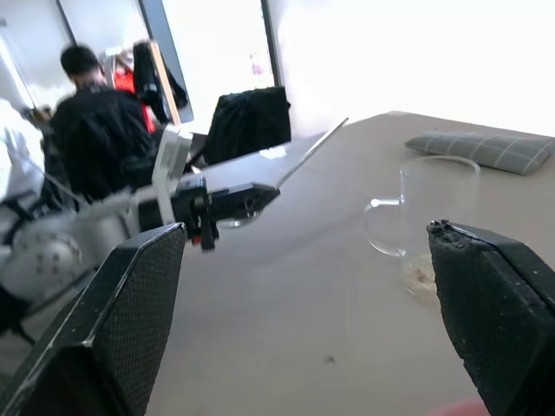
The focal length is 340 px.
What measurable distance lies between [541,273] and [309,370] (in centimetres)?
25.3

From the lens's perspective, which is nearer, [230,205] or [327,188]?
[230,205]

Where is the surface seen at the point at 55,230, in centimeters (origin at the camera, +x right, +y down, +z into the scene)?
(-19.5, 2.0, 30.4)

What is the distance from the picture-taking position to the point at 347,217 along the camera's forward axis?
0.488 metres

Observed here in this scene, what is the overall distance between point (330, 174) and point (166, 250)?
57.6 cm

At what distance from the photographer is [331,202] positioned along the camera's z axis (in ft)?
1.774

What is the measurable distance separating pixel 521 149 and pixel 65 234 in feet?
2.069

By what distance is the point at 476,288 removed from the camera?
74mm

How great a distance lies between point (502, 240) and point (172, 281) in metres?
0.080

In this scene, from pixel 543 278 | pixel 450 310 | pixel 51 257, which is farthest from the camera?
pixel 51 257

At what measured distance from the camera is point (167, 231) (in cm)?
8.9

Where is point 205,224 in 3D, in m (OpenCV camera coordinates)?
(-0.069, 0.017, 0.346)

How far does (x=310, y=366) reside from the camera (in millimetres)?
289

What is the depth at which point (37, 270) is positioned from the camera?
11.58 inches

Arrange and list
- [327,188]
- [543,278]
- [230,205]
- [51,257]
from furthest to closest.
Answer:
[327,188]
[230,205]
[51,257]
[543,278]

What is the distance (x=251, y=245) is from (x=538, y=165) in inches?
17.65

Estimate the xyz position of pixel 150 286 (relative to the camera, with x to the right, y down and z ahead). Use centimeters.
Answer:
(-2.7, 1.7, 7.5)

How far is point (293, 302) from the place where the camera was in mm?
359

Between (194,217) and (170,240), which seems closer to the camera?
(170,240)

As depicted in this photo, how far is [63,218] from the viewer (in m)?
0.316

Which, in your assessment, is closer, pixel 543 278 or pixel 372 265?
pixel 543 278

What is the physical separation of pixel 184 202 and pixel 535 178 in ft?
1.646

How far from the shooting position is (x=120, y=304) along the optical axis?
0.063 m
